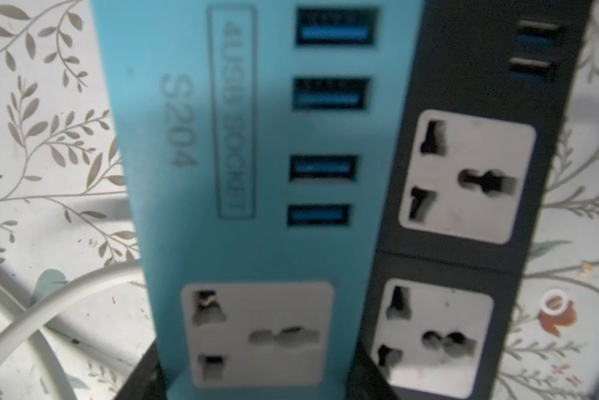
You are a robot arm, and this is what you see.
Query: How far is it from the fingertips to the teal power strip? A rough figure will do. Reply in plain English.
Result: 9 cm from the fingertips.
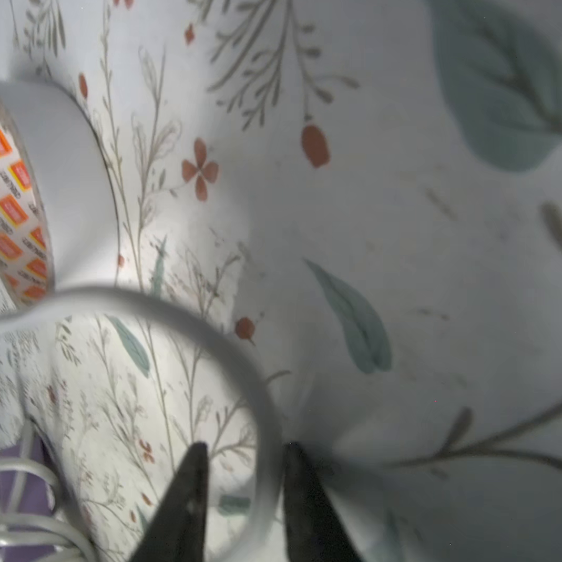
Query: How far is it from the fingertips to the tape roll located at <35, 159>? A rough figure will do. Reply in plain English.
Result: 11 cm from the fingertips.
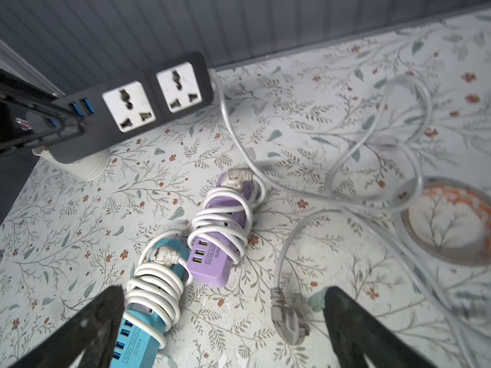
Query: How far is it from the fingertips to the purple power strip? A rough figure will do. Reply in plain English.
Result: 16 cm from the fingertips.
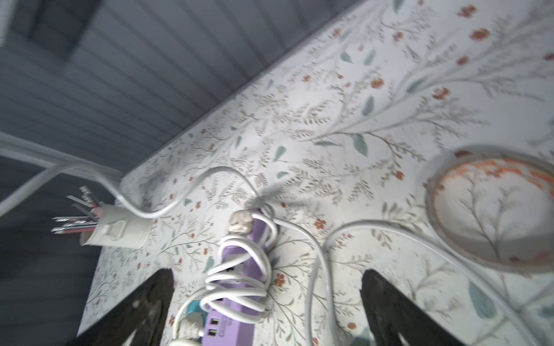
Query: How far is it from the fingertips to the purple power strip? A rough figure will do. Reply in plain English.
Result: 17 cm from the fingertips.
